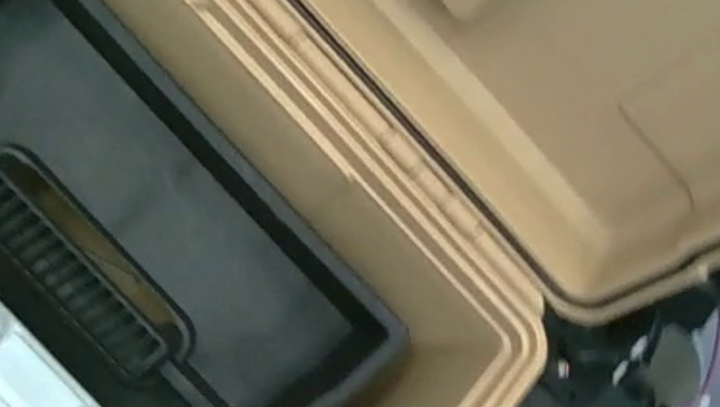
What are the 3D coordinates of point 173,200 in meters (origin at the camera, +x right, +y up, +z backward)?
(-0.099, 0.001, -0.432)

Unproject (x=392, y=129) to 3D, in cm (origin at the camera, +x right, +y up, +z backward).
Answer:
(1.4, 3.3, -38.5)

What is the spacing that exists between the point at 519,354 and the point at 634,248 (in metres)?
0.07

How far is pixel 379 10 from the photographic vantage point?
39.0 cm

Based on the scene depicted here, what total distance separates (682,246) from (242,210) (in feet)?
0.71

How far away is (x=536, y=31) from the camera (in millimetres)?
367

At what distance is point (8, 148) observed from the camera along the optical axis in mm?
412

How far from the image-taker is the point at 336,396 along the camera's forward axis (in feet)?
1.33

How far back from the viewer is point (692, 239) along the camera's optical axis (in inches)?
13.85

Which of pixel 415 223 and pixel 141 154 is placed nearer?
pixel 415 223

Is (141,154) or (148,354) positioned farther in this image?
(141,154)

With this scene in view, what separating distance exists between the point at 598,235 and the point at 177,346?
0.701ft

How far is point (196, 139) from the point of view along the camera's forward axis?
1.365 ft

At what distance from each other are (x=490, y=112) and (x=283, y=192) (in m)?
0.11

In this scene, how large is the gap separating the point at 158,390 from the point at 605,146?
0.808 ft

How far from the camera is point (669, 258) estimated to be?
358mm

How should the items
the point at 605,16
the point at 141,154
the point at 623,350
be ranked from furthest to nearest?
the point at 623,350 → the point at 141,154 → the point at 605,16

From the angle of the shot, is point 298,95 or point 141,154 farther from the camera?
point 141,154

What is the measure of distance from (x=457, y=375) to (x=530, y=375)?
3.5cm

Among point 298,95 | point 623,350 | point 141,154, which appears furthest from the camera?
point 623,350

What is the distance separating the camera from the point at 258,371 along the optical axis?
43.4cm

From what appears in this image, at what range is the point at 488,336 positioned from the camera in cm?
38.4

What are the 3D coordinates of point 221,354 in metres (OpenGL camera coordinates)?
(-0.074, -0.081, -0.431)
